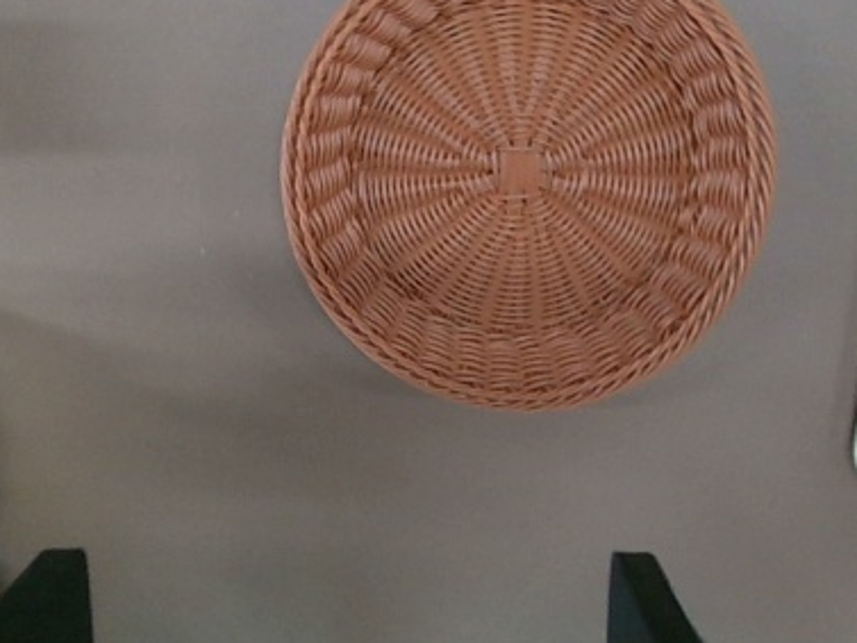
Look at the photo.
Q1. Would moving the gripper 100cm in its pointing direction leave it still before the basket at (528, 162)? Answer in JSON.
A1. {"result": false}

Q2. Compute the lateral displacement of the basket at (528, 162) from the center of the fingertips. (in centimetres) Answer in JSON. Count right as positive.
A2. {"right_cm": 8.2}

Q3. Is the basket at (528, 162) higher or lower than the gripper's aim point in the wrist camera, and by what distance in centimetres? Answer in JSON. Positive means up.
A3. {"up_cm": 6.1}

